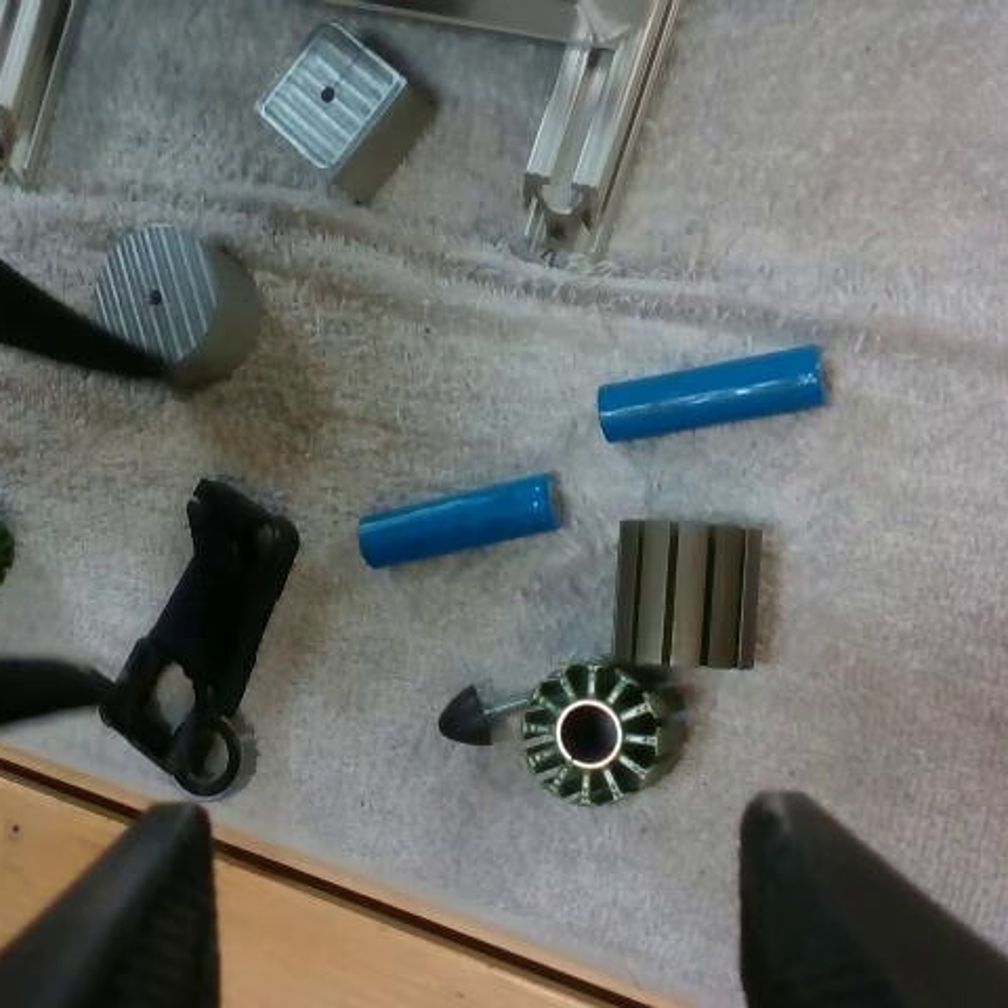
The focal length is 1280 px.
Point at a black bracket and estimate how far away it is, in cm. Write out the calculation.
Pixel: (208, 631)
Opposite edges: (158, 764), (267, 512)
Apparent size = √((267 - 158)² + (764 - 512)²) = 275 px
Physical size ≈ 9.2 cm
Distance = focal length · physical size / apparent size = 1280 · 9.2 / 275 = 42.8 cm
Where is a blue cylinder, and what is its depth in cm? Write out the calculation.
Pixel: (773, 383)
Opposite edges: (601, 417), (822, 374)
Apparent size = √((822 - 601)² + (417 - 374)²) = 225 px
Physical size ≈ 6.3 cm
Distance = focal length · physical size / apparent size = 1280 · 6.3 / 225 = 35.8 cm
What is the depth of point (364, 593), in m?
0.426
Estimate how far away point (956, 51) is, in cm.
36.8
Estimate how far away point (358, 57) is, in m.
0.408
